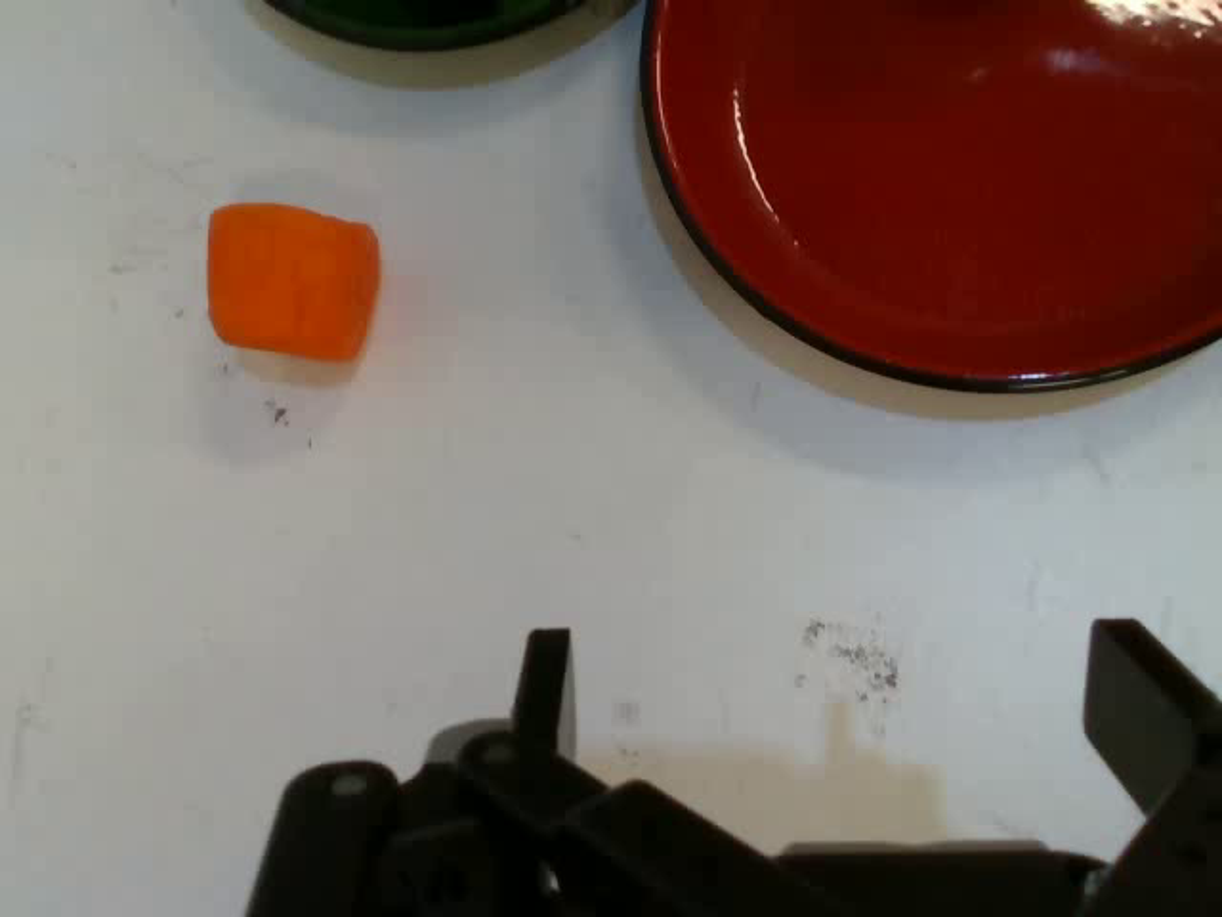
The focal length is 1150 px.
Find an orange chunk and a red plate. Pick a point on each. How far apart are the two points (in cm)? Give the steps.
Orange chunk: pixel (293, 279), depth ≈ 40.3 cm
Red plate: pixel (917, 172), depth ≈ 41.1 cm
Offset across the image ≈ 22.2 cm
Depth offset = 41.1 − 40.3 = 0.8 cm
Straight-line distance = √(offset across the image² + depth offset²) = √(22.2² + 0.8²) = 22.2 cm
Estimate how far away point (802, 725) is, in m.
0.393
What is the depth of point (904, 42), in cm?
42.1
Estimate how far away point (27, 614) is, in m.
0.455
